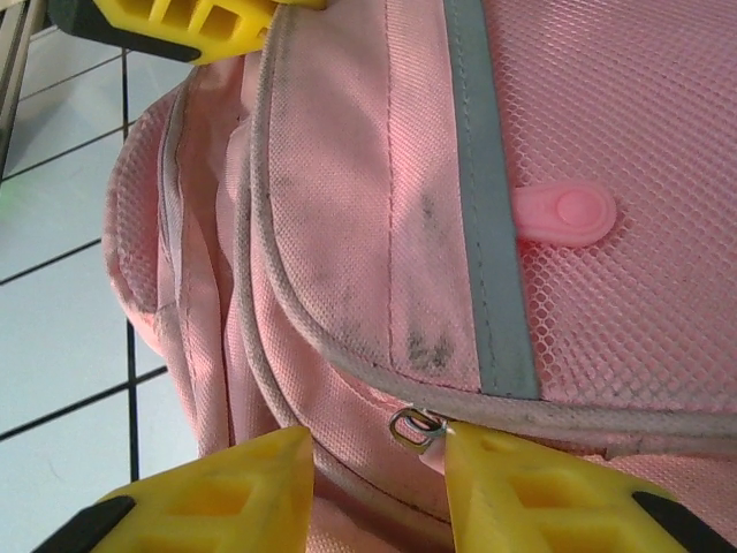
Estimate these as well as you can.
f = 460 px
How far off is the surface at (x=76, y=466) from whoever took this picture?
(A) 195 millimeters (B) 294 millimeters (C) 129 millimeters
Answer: (A) 195 millimeters
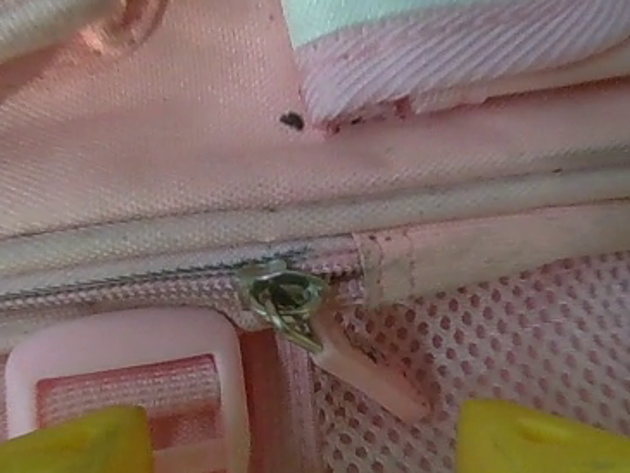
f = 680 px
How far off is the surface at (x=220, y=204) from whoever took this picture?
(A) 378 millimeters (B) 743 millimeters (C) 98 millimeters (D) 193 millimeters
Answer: (C) 98 millimeters
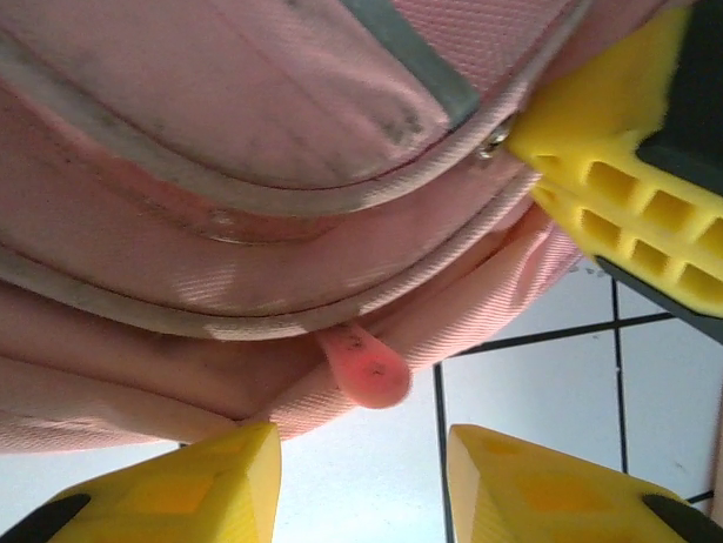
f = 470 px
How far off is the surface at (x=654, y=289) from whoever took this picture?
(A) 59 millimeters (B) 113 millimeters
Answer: (B) 113 millimeters
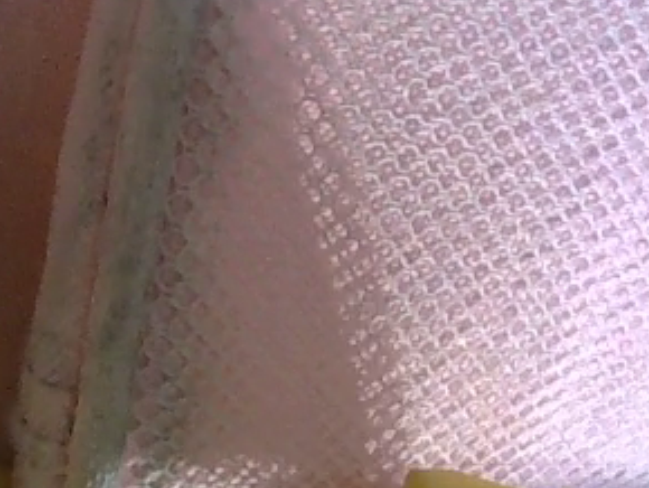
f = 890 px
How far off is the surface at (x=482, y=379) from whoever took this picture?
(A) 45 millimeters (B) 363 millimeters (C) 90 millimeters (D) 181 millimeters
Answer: (C) 90 millimeters
